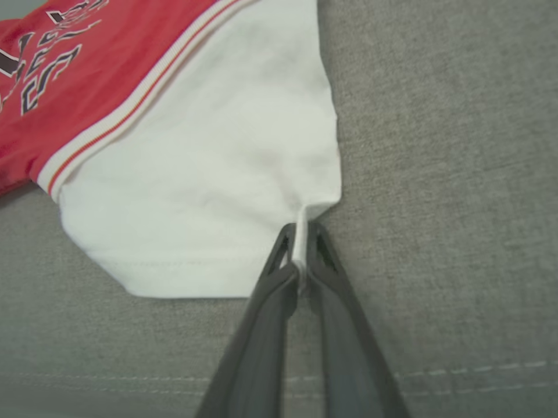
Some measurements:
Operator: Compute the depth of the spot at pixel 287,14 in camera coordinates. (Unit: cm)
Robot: Approximately 10.6 cm.
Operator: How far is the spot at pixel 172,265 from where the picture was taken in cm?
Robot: Around 11.6 cm.
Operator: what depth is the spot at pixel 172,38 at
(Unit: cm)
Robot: Approximately 13.4 cm.
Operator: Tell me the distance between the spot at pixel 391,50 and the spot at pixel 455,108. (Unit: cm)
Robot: Somewhere around 3.2 cm.
